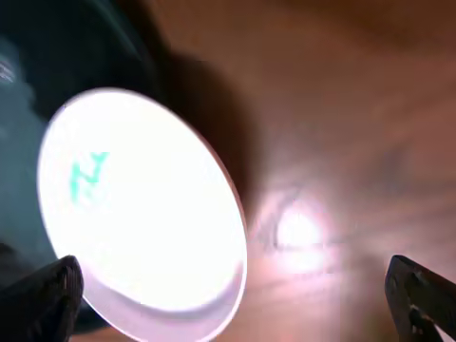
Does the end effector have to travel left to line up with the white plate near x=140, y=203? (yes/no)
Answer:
Yes.
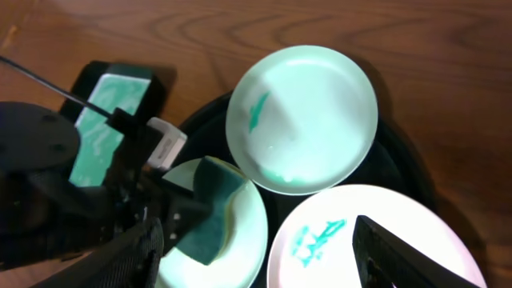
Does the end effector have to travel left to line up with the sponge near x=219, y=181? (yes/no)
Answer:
Yes.
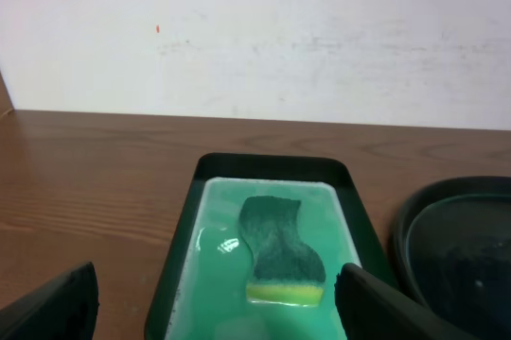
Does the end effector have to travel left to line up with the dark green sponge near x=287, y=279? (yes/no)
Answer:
No.
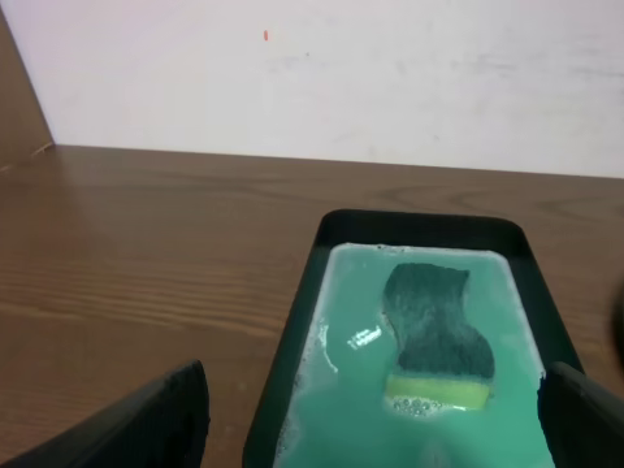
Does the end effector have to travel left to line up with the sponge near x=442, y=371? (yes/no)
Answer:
No.
